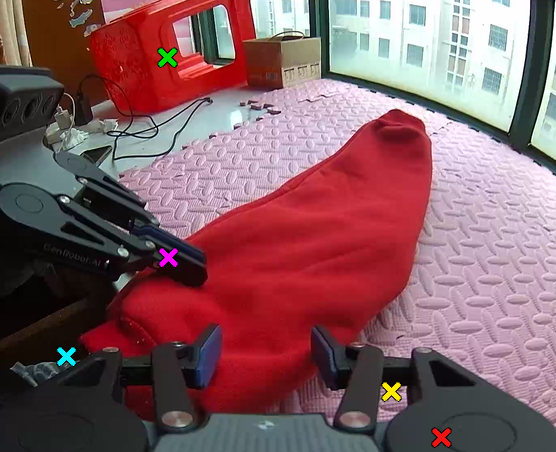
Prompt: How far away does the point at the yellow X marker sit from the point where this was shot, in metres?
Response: 0.18

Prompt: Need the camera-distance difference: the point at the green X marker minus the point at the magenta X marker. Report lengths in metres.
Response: 0.43

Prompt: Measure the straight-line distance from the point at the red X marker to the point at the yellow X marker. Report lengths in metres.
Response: 0.16

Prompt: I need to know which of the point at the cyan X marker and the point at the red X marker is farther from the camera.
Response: point at the cyan X marker

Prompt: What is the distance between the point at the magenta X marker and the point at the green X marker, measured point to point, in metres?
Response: 0.64

